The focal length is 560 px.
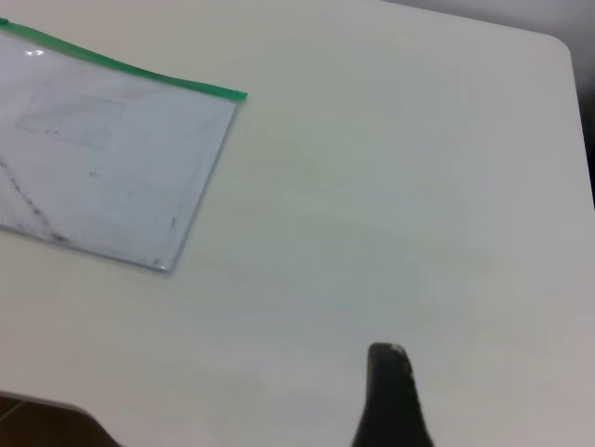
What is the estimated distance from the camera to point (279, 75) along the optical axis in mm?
651

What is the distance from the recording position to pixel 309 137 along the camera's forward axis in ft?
2.00

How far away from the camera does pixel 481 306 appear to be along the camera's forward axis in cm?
52.5

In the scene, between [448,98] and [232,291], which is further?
[448,98]

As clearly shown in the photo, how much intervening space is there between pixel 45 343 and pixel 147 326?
80mm

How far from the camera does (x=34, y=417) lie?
435 millimetres

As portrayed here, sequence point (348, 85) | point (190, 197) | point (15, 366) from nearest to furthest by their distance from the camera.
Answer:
point (15, 366), point (190, 197), point (348, 85)

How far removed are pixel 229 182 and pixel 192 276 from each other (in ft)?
0.36

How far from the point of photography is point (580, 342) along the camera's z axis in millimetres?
519

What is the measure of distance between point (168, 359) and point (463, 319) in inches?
10.34

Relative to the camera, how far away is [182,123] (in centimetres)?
59.8

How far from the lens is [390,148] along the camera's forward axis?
0.61 m

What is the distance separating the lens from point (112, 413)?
1.437 ft

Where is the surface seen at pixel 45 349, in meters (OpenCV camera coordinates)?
(-0.199, 0.097, 0.458)

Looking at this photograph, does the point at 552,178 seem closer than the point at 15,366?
No

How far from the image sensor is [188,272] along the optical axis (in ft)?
1.67

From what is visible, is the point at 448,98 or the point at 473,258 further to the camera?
the point at 448,98

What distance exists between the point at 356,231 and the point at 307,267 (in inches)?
2.58

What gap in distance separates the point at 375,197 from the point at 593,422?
276mm

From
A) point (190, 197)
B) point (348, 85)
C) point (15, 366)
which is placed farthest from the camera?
point (348, 85)

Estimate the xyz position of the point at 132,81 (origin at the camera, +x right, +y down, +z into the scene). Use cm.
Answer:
(-17.4, -16.0, 61.9)

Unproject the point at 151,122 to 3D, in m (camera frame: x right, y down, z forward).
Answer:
(-0.148, -0.111, 0.593)

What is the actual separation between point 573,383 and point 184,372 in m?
0.33
